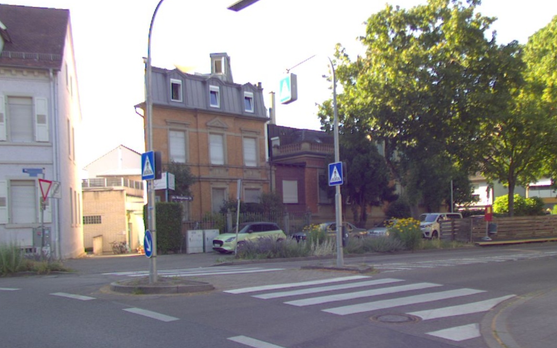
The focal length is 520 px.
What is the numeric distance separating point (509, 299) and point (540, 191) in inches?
2655

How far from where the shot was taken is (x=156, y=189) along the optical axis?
85.5 ft

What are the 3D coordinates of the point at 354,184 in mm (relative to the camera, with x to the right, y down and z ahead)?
(5029, 677, 34196)

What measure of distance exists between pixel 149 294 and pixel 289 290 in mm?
2825

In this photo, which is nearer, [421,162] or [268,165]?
[421,162]

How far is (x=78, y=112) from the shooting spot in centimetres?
3471

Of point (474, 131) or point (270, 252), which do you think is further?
point (474, 131)

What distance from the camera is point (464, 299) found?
30.4 feet

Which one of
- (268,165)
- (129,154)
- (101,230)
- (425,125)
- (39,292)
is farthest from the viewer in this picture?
(129,154)

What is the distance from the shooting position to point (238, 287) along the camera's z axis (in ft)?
36.7

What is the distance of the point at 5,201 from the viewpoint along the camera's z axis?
74.9 feet

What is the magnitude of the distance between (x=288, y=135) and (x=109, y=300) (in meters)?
32.8

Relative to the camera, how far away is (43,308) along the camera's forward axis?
29.9 ft

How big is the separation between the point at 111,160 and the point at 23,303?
7363 cm

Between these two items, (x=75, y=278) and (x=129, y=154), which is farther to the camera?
(x=129, y=154)

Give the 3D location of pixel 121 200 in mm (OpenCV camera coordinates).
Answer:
(-14253, 2390, 47511)

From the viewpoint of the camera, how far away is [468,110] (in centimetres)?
2113

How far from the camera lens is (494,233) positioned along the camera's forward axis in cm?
2586

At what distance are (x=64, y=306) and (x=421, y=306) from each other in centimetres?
630

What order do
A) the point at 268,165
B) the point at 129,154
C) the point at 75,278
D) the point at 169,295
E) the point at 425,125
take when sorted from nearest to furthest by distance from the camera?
the point at 169,295 < the point at 75,278 < the point at 425,125 < the point at 268,165 < the point at 129,154

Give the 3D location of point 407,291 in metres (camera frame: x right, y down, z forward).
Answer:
(2.58, 2.27, 10.14)

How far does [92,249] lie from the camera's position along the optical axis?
4154 centimetres

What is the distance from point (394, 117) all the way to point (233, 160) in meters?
13.0
